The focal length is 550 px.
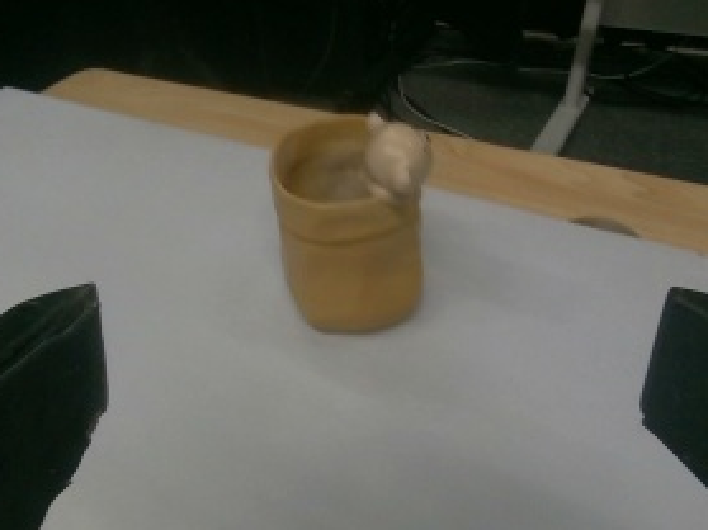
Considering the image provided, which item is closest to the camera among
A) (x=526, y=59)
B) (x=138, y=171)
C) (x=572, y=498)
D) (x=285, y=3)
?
(x=572, y=498)

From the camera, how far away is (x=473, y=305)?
290 millimetres

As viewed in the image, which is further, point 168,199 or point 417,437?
point 168,199

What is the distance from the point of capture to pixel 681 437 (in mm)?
85

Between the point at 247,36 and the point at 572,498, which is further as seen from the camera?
the point at 247,36

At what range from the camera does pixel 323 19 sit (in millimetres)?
1438

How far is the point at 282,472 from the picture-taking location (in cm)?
22.6

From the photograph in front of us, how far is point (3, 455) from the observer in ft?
0.194

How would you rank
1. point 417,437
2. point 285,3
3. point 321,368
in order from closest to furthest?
point 417,437 < point 321,368 < point 285,3

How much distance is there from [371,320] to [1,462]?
8.44 inches

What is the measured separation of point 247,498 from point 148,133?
1.072 feet

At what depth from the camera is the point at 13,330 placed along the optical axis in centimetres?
6.7

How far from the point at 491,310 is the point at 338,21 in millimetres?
1364

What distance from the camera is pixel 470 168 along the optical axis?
1.370ft

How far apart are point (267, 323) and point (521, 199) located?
20.3cm

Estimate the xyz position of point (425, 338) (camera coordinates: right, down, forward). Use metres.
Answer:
(0.035, 0.037, 0.275)

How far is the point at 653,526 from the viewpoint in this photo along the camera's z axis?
20.7cm

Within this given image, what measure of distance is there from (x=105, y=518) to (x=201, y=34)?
4.824ft

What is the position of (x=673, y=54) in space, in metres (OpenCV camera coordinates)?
(1.045, -0.690, 1.891)

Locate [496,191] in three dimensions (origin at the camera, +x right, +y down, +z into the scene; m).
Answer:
(0.099, -0.051, 0.395)

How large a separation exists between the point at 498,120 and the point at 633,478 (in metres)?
1.590

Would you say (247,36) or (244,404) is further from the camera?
(247,36)

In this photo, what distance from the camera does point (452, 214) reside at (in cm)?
34.5
